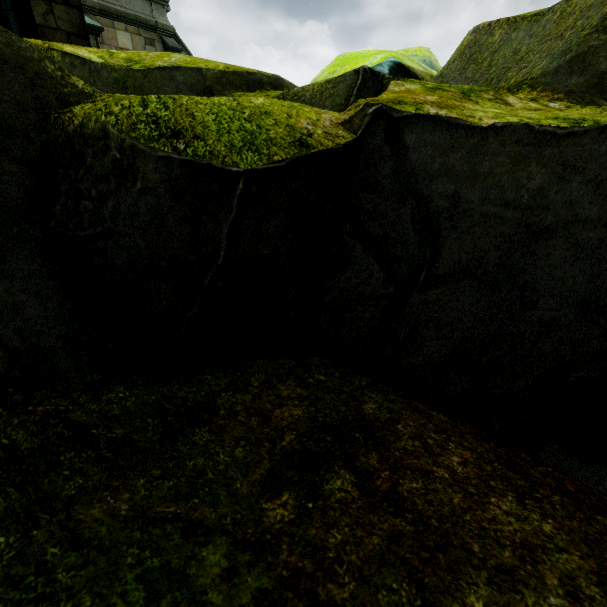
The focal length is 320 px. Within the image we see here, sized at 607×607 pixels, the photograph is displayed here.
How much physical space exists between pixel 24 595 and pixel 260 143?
1260mm

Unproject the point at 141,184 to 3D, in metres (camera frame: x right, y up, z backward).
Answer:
(-0.50, 0.37, -0.99)

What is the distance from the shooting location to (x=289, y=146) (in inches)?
42.7

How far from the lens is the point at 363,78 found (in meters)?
1.85

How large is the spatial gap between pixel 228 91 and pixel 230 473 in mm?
2696

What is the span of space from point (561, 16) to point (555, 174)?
135 cm

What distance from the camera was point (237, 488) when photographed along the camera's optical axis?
900mm

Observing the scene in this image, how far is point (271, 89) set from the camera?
278 centimetres

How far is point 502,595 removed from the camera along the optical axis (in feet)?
2.22

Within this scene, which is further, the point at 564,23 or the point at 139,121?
the point at 564,23

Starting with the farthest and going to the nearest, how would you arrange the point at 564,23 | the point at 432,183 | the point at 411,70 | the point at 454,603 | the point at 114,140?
the point at 411,70 > the point at 564,23 > the point at 432,183 > the point at 114,140 > the point at 454,603

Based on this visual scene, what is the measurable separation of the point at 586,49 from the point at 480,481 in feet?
6.88

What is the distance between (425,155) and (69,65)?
2559 millimetres

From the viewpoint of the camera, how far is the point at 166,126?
3.33 feet

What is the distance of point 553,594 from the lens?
68 cm

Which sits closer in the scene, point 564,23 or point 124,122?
point 124,122

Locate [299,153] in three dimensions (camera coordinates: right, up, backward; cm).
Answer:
(-2, 51, -108)

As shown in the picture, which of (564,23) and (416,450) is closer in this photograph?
(416,450)

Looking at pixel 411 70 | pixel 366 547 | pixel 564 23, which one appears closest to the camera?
pixel 366 547

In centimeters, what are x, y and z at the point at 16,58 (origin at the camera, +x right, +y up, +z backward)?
(-84, 71, -93)

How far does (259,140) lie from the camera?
107 centimetres

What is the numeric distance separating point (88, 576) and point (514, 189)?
1.77 meters

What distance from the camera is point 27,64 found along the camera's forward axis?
0.95 metres
